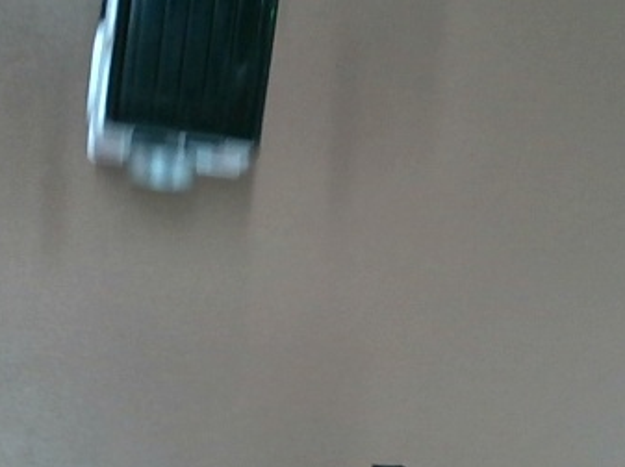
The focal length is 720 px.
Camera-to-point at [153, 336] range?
24.1 cm.
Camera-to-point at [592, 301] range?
29.3 cm.
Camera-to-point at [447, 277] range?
27.3 cm.
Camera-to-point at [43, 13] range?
21.6 cm.
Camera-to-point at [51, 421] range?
23.4 cm.
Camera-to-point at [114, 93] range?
18.9 cm.
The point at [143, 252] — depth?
23.7 cm.
